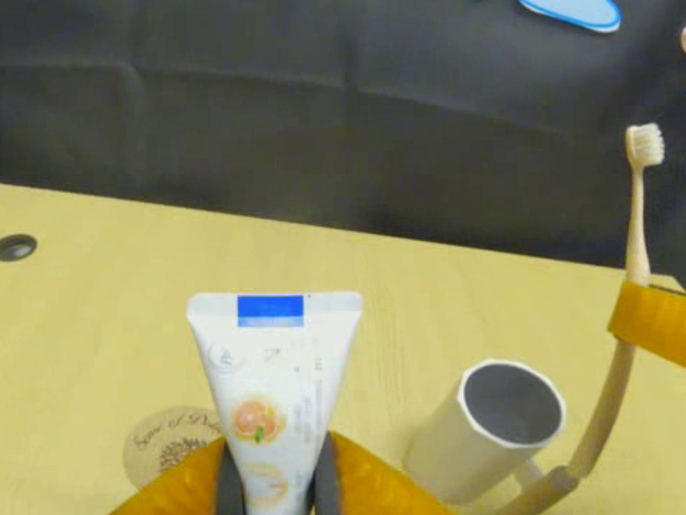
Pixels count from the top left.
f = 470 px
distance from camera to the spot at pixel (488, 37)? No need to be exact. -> 63 centimeters
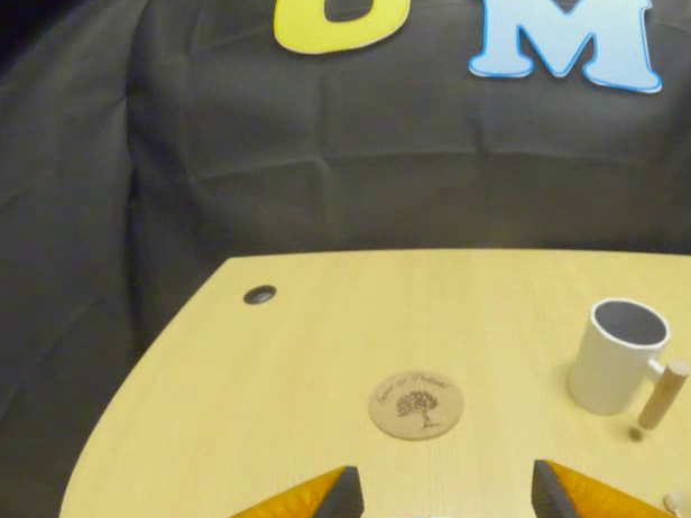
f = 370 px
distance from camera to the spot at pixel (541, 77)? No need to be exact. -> 61 centimeters
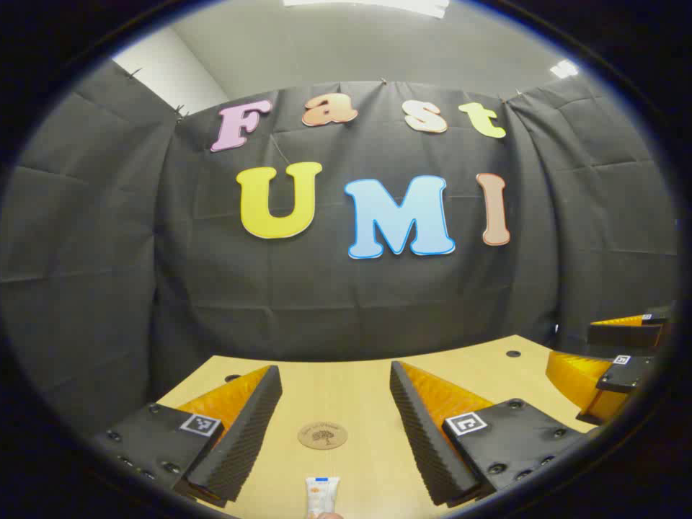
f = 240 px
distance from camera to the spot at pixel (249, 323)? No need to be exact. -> 90 centimeters
